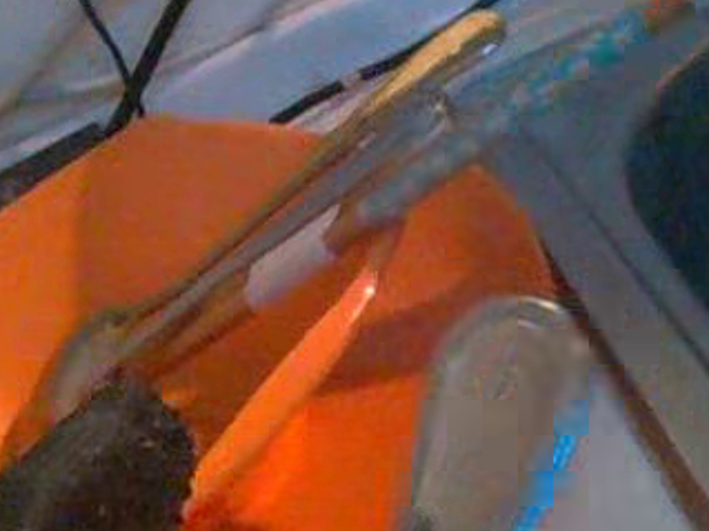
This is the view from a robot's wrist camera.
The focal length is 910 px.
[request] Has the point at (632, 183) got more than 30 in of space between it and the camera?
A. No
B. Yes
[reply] A
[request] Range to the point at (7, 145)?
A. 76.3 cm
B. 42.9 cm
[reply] B
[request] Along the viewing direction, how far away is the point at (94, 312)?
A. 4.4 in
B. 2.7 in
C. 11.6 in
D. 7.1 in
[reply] C
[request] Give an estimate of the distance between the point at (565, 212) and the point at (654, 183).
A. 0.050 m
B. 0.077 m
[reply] A
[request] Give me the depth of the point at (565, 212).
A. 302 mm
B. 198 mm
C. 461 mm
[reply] A
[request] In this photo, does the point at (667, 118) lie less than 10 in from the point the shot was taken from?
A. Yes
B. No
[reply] B
